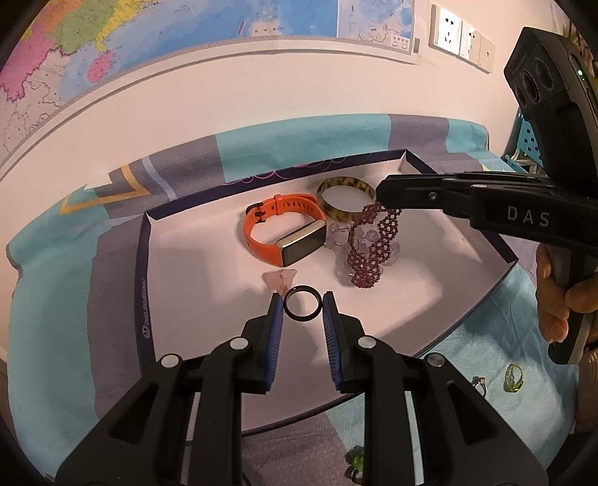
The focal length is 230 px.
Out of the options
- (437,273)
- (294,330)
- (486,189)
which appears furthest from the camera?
(437,273)

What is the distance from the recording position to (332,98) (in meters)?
0.264

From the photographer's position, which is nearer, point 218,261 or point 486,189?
point 486,189

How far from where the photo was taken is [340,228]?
19.3cm

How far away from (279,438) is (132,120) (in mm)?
319

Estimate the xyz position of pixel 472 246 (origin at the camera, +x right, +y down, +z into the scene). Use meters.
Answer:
(0.177, 0.006, 0.190)

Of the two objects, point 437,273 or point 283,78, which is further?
point 283,78

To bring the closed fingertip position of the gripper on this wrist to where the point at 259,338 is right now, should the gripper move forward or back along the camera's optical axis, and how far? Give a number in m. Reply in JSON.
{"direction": "back", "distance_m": 0.045}

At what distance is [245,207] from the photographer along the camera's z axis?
21.3cm

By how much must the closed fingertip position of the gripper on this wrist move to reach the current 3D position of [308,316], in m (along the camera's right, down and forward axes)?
(0.005, 0.010, 0.001)

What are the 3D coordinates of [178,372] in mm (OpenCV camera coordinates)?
(-42, 45, 61)

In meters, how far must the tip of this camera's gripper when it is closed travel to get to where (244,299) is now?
0.047

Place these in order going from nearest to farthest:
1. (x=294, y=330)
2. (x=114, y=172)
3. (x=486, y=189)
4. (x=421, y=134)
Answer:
(x=486, y=189), (x=294, y=330), (x=114, y=172), (x=421, y=134)

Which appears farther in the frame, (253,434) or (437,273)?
(437,273)

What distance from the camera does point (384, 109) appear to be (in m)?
0.301

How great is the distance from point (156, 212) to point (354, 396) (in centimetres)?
20.6

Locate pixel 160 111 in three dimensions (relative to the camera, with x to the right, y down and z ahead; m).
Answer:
(-0.157, -0.145, 0.191)

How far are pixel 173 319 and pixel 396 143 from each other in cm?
37.9

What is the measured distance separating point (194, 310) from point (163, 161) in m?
0.178

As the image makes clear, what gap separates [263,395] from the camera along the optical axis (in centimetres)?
11.4

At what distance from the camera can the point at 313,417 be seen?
107 mm

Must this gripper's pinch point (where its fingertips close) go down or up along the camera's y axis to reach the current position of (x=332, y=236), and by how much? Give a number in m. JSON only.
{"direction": "up", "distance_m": 0.039}

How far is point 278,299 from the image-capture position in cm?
11.5

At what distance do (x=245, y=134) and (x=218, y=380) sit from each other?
0.256 m

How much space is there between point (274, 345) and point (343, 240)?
11.6 cm

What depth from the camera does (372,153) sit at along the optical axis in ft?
0.769

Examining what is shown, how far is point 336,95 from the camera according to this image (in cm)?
26.1
